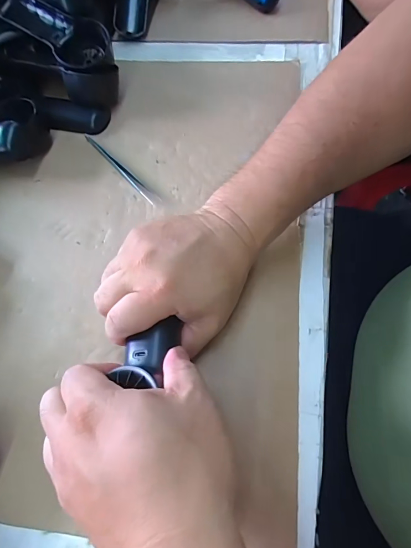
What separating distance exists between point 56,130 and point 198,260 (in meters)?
0.281

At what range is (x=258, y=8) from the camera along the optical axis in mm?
484

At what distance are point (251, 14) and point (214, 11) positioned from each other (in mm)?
55

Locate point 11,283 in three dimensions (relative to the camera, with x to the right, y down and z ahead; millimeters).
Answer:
(-181, 10, 326)

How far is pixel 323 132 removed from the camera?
0.258 meters

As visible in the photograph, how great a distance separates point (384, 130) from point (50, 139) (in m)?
0.344

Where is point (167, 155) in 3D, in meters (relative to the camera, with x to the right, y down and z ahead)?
(-0.042, -0.128, 0.388)

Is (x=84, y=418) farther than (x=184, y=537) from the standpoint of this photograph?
Yes

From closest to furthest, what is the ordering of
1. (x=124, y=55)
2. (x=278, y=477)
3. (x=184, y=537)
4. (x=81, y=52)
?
(x=184, y=537) → (x=278, y=477) → (x=81, y=52) → (x=124, y=55)

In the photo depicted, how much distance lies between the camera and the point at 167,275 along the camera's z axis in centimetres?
23.5

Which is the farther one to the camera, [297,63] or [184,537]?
[297,63]

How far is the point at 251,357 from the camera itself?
0.296 m

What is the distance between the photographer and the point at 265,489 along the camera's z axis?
24.9 cm

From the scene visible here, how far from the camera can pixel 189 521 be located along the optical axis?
5.82 inches

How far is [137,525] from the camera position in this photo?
0.149 metres

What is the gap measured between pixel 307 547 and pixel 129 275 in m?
0.220

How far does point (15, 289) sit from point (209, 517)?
0.264 metres

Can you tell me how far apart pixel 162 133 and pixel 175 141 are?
0.068 ft

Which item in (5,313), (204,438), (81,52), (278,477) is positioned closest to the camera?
(204,438)

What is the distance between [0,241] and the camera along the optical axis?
346 mm

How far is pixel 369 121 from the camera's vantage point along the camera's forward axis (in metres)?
0.255

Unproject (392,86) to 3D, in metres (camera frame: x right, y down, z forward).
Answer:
(0.126, -0.126, 0.247)

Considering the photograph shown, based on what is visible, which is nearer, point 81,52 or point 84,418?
point 84,418
